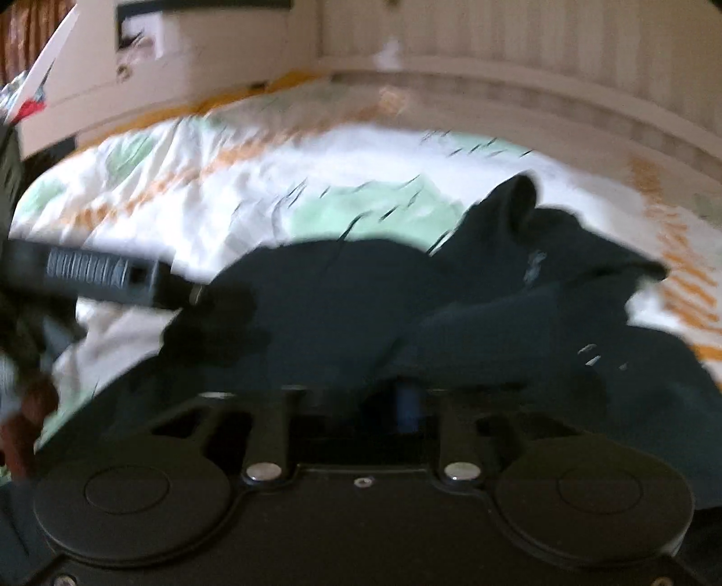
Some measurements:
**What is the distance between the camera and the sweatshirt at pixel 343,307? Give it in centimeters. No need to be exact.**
24

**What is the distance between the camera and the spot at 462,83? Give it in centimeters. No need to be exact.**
93

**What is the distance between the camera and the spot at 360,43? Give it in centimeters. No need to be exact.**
104

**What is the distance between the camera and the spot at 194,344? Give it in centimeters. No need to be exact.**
21

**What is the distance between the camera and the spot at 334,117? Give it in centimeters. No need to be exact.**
88

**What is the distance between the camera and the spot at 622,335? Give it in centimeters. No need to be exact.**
20

